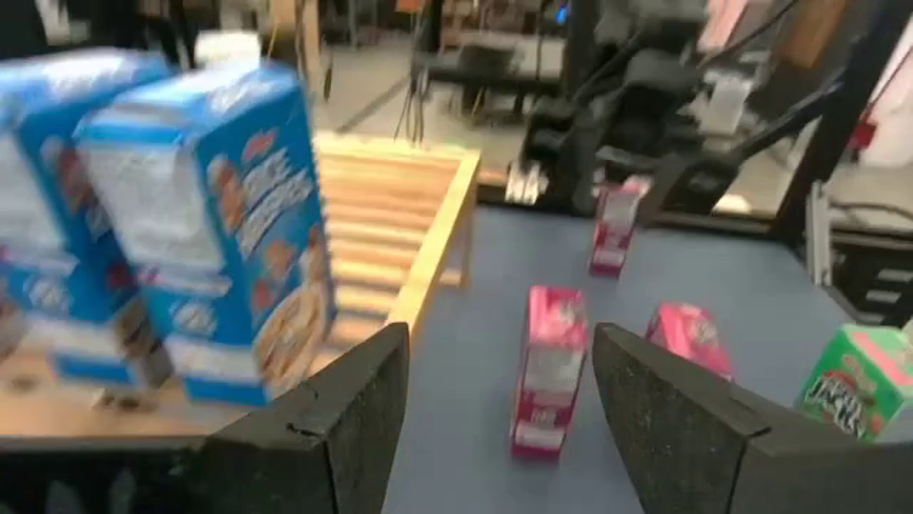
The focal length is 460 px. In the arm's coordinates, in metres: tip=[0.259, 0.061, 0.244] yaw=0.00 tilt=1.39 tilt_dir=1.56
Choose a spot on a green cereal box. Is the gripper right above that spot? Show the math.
Green cereal box: pixel (858, 394)
Going straight down, the gripper lands: below the image
Gap right in the image ≈ 0.286 m
Gap up in the image ≈ 0.154 m
Image right, in the arm's axes = (cos(yaw), sin(yaw)) = (cos(0.00), sin(0.00)) = (1.000, 0.000)
Image up, in the arm's axes = (-sin(yaw), cos(yaw)) = (0.000, 1.000)
Move = gap right * image right + gap up * image up = 0.286 * (1.000, 0.000) + 0.154 * (0.000, 1.000) = (0.286, 0.154) m
New position = tip + move = (0.259, 0.061) + (0.286, 0.154) = (0.545, 0.215) m
Length of the move = sqrt(0.286^2 + 0.154^2) = 0.325 m
Lined up (within 0.02 m)? 0.325 >= 0.02, so no
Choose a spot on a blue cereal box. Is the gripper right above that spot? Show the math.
Blue cereal box: pixel (194, 149)
Going straight down, the gripper lands: below the image
Gap right in the image ≈ -0.088 m
Gap up in the image ≈ 0.045 m
Image right, in the arm's axes = (cos(yaw), sin(yaw)) = (cos(0.00), sin(0.00)) = (1.000, 0.000)
Image up, in the arm's axes = (-sin(yaw), cos(yaw)) = (0.000, 1.000)
Move = gap right * image right + gap up * image up = -0.088 * (1.000, 0.000) + 0.045 * (0.000, 1.000) = (-0.088, 0.045) m
New position = tip + move = (0.259, 0.061) + (-0.088, 0.045) = (0.171, 0.106) m
Length of the move = sqrt((-0.088)^2 + 0.045^2) = 0.099 m
Lined up (within 0.02 m)? 0.099 >= 0.02, so no
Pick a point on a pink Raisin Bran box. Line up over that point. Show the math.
Pink Raisin Bran box: pixel (557, 327)
Going straight down, the gripper lands: below the image
Gap right in the image ≈ 0.063 m
Gap up in the image ≈ 0.175 m
Image right, in the arm's axes = (cos(yaw), sin(yaw)) = (cos(0.00), sin(0.00)) = (1.000, 0.000)
Image up, in the arm's axes = (-sin(yaw), cos(yaw)) = (0.000, 1.000)
Move = gap right * image right + gap up * image up = 0.063 * (1.000, 0.000) + 0.175 * (0.000, 1.000) = (0.063, 0.175) m
New position = tip + move = (0.259, 0.061) + (0.063, 0.175) = (0.322, 0.236) m
Length of the move = sqrt(0.063^2 + 0.175^2) = 0.186 m
Lined up already (within 0.02 m)? 0.186 >= 0.02, so no
